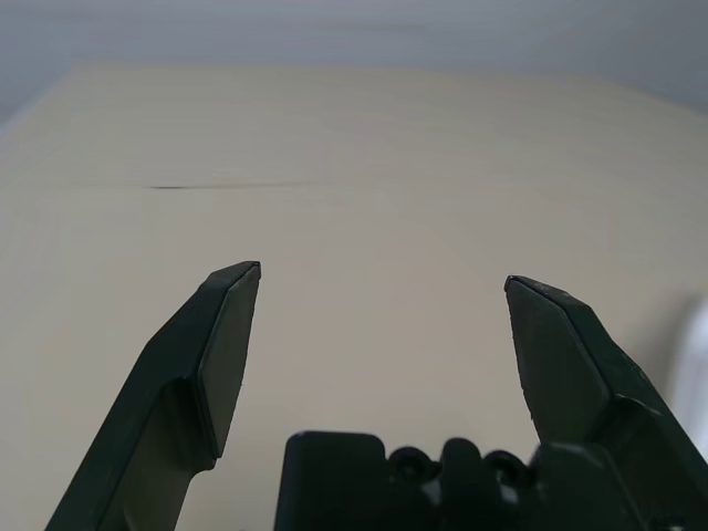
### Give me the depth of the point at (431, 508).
I'd say 0.056 meters.

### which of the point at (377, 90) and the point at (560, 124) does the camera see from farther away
That's the point at (377, 90).

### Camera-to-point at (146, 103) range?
I'd estimate 0.635 meters.

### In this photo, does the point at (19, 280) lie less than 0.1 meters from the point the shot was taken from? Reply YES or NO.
NO.

